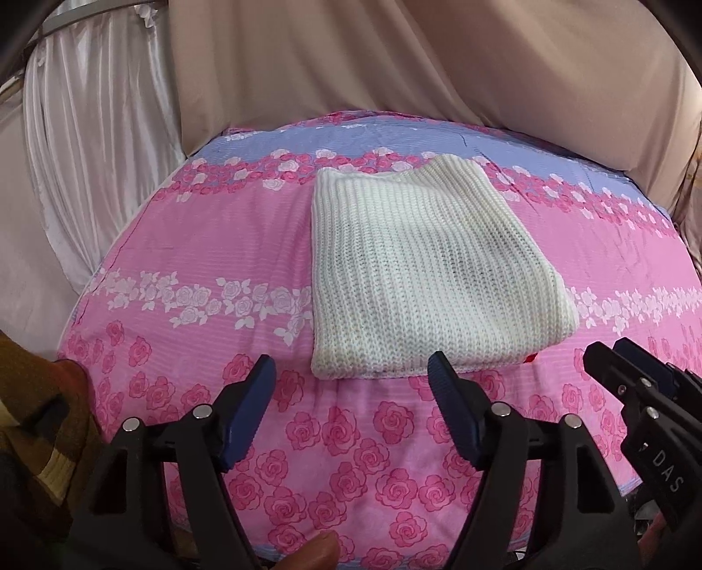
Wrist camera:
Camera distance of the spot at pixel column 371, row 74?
49.2 cm
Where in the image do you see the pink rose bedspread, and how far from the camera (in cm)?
column 198, row 246, 34.1 cm
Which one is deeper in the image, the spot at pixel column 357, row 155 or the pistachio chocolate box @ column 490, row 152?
not in view
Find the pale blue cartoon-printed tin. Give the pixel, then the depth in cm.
not in the image
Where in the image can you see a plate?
not in view
